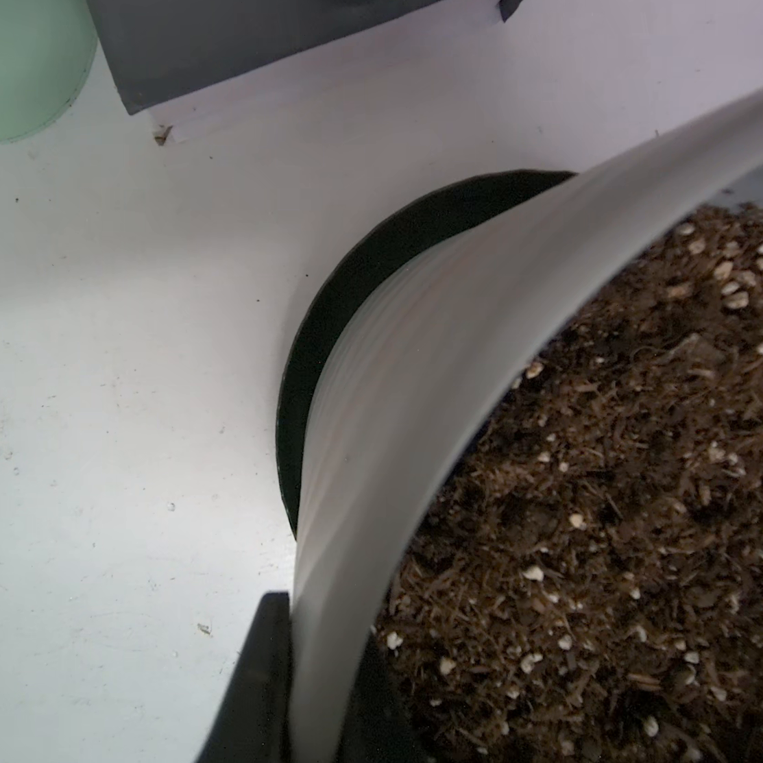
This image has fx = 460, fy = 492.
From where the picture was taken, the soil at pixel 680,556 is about 13.5 centimetres away.
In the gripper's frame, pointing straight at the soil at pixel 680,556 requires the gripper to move down.
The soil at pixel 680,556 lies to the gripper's right.
